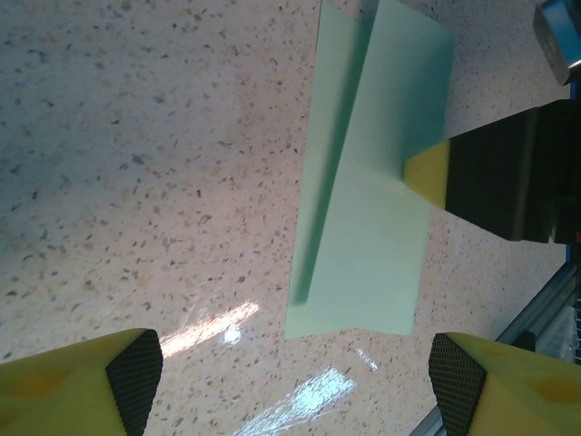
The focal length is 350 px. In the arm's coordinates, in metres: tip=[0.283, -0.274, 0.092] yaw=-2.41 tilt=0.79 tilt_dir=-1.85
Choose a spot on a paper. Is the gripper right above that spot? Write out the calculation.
Paper: pixel (372, 227)
Going straight down, the gripper lands at: (175, 283)
Error right in the image ≈ 0.134 m
Error up in the image ≈ 0.015 m
Image right, in the arm's axes = (cos(yaw), sin(yaw)) = (cos(-2.41), sin(-2.41)) = (-0.744, -0.668)
Image up, in the arm's axes = (-sin(yaw), cos(yaw)) = (0.668, -0.744)
Move = error right × image right + error up × image up = 0.134 × (-0.744, -0.668) + 0.015 × (0.668, -0.744) = (-0.090, -0.101) m
Target = tip + move = (0.283, -0.274) + (-0.090, -0.101) = (0.193, -0.375) m
Length of the move = √((-0.090)² + (-0.101)²) = 0.135 m
Lined up (within 0.02 m)? 0.135 ≥ 0.02, so no
